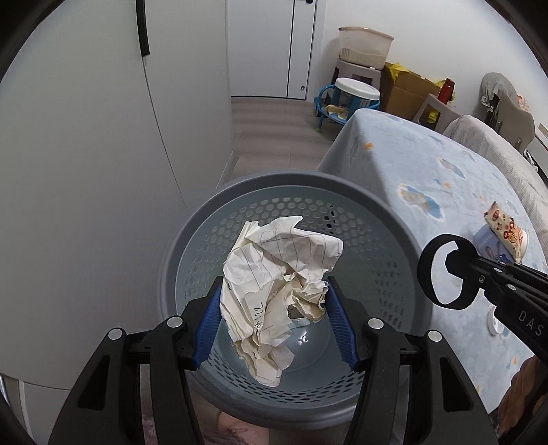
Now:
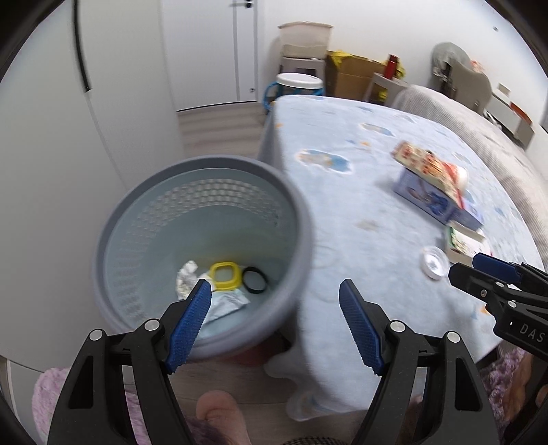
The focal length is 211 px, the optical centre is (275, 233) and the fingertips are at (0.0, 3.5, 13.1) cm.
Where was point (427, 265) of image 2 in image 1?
[491, 322]
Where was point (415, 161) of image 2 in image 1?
[500, 225]
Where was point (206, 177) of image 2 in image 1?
[303, 195]
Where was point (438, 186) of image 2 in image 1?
[511, 251]
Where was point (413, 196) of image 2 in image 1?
[487, 254]
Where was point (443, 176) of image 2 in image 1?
[516, 243]
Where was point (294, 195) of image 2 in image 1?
[414, 243]
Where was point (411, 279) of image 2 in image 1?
[480, 334]
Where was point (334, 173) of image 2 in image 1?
[431, 219]
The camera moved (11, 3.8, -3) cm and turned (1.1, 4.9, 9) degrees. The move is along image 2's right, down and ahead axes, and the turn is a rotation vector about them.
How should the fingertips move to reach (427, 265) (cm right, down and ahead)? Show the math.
Match in image 1: (491, 322)
Lens distortion: too large to triangulate
Depth ≈ 19.2 cm
Right of the camera ≈ 17.3 cm
Down from the camera ≈ 3.5 cm
Offset = (right, down, depth) - fingertips = (17.3, 3.5, 19.2) - (0.0, 3.5, 13.1) = (17.3, 0.0, 6.1) cm
Is that point where the fingertips would close? no
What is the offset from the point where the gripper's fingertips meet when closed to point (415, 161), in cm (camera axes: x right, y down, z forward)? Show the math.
Match in image 1: (500, 225)
Lens distortion: too large to triangulate
Depth ≈ 22.0 cm
Right of the camera ≈ 18.4 cm
Down from the camera ≈ -9.5 cm
Offset = (right, down, depth) - fingertips = (18.4, -9.5, 22.0) - (0.0, 3.5, 13.1) = (18.4, -13.0, 8.9) cm
Is that point where the fingertips would close? no
